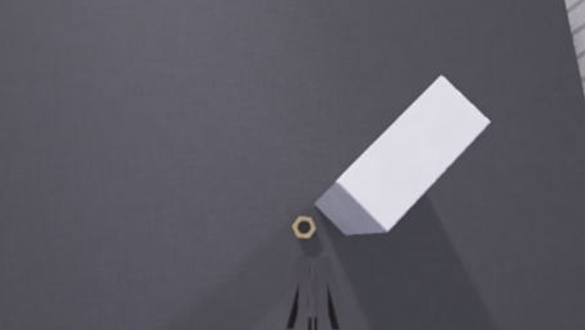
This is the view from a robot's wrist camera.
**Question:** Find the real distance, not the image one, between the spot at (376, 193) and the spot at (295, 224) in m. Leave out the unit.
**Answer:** 0.13

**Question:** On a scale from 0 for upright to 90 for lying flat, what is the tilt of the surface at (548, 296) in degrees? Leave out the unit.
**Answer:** 90

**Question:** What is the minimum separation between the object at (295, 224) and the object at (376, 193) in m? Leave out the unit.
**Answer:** 0.01

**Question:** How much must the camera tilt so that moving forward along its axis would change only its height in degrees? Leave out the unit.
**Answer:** 10

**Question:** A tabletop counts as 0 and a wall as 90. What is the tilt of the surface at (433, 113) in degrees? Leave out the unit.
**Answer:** 0

